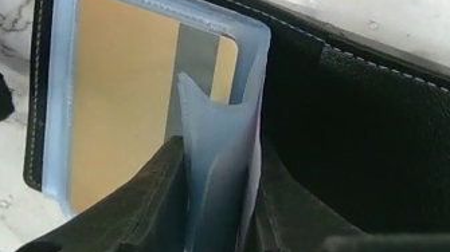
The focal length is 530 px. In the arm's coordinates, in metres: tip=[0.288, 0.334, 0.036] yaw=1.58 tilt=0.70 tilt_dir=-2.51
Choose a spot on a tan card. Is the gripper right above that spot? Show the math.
Tan card: pixel (117, 95)
Spot straight below the gripper: (217, 147)
Gap right in the image ≈ -0.044 m
Gap up in the image ≈ 0.004 m
Image right, in the arm's axes = (cos(yaw), sin(yaw)) = (cos(1.58), sin(1.58)) = (-0.009, 1.000)
Image up, in the arm's axes = (-sin(yaw), cos(yaw)) = (-1.000, -0.009)
Move = gap right × image right + gap up × image up = -0.044 × (-0.009, 1.000) + 0.004 × (-1.000, -0.009) = (-0.004, -0.044) m
Goal = tip + move = (0.288, 0.334) + (-0.004, -0.044) = (0.284, 0.290) m
Length of the move = √((-0.004)² + (-0.044)²) = 0.044 m
Lined up (within 0.02 m)? 0.044 ≥ 0.02, so no
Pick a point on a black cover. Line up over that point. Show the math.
Black cover: pixel (396, 142)
Spot straight below the gripper: (217, 147)
Gap right in the image ≈ 0.047 m
Gap up in the image ≈ 0.005 m
Image right, in the arm's axes = (cos(yaw), sin(yaw)) = (cos(1.58), sin(1.58)) = (-0.009, 1.000)
Image up, in the arm's axes = (-sin(yaw), cos(yaw)) = (-1.000, -0.009)
Move = gap right × image right + gap up × image up = 0.047 × (-0.009, 1.000) + 0.005 × (-1.000, -0.009) = (-0.005, 0.047) m
Goal = tip + move = (0.288, 0.334) + (-0.005, 0.047) = (0.283, 0.381) m
Length of the move = √((-0.005)² + 0.047²) = 0.047 m
Lined up before the move (within 0.02 m)? 0.047 ≥ 0.02, so no
